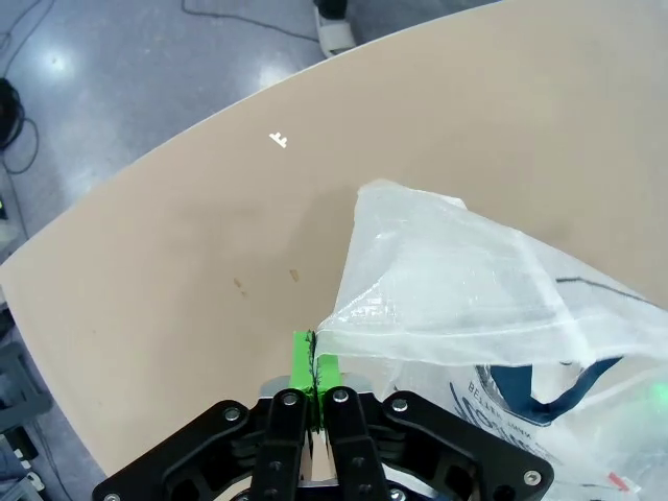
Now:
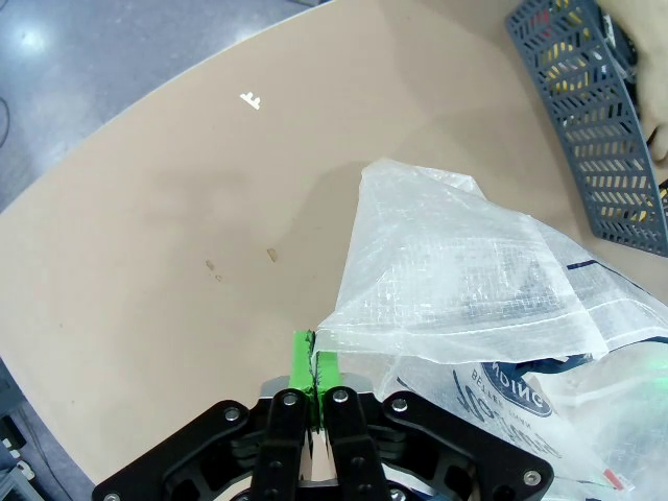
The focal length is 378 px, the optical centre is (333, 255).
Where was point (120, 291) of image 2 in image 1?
[153, 304]
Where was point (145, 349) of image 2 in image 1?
[173, 357]
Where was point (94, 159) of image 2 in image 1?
[134, 185]
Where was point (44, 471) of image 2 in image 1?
[54, 483]
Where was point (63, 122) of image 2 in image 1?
[91, 147]
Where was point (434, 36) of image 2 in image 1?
[438, 82]
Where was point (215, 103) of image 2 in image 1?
[244, 142]
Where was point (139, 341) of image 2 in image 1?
[168, 350]
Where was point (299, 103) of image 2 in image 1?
[317, 144]
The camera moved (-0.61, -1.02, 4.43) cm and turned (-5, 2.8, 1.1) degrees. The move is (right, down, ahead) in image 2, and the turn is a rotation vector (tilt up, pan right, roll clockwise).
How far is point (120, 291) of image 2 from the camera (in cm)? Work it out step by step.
Match in image 1: (153, 304)
Lens distortion: too large to triangulate
Estimated depth ≈ 32.8 cm
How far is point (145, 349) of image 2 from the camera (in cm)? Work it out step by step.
Match in image 1: (173, 357)
Lens distortion: too large to triangulate
Estimated depth ≈ 33.8 cm
